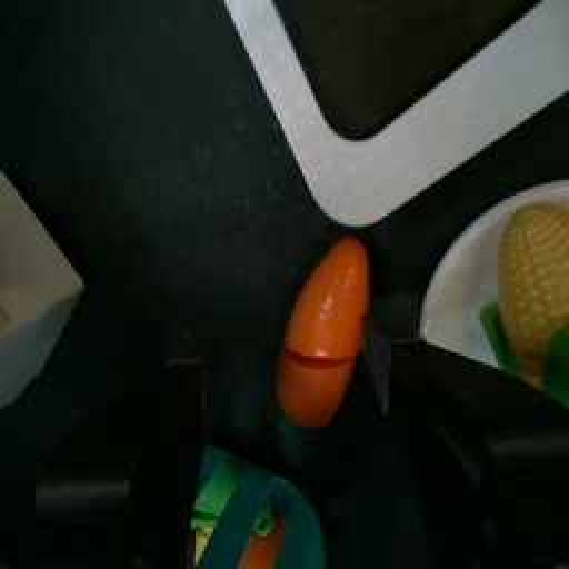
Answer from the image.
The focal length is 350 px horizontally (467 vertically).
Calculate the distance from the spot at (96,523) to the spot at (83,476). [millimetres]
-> 7 millimetres
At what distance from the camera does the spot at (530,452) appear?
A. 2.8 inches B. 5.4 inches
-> A. 2.8 inches
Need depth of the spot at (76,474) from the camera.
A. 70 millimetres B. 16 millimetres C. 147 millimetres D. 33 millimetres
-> A. 70 millimetres
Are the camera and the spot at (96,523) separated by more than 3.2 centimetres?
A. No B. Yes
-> B. Yes
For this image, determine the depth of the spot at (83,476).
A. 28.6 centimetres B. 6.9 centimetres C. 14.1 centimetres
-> B. 6.9 centimetres
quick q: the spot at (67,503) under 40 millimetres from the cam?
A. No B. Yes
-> A. No
